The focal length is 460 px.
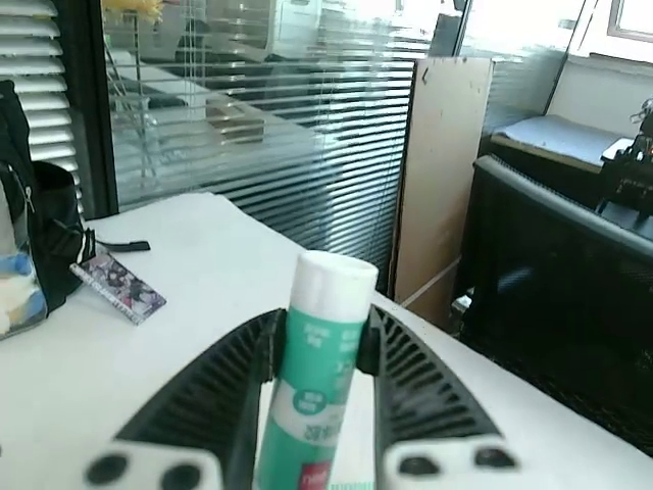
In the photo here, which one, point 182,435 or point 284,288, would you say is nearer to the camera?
point 182,435

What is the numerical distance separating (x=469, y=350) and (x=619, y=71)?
1551 millimetres

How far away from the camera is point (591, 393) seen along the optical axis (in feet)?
2.093

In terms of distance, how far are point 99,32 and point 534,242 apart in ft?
2.086

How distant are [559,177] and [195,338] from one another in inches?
48.31

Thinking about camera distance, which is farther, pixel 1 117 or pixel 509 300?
pixel 509 300

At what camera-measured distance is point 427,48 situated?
1160 mm

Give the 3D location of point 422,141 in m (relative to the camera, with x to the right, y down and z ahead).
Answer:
(0.198, -0.237, 1.051)

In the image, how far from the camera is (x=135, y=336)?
0.500 m

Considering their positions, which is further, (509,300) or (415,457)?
(509,300)

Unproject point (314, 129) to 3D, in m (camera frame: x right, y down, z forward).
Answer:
(-0.047, -0.253, 1.004)

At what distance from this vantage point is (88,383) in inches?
17.27

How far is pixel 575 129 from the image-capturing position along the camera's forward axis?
1626mm

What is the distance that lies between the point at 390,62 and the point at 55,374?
935mm

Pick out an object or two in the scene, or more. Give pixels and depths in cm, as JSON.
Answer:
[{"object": "small card", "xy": [117, 287], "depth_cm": 53.4}, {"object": "glue stick", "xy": [311, 380], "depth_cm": 12.8}, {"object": "black bag", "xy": [42, 239], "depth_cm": 47.3}]

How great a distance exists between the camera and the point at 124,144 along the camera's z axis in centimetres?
72.3

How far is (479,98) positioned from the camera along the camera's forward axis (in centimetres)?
116.5

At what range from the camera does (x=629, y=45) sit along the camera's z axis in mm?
1658
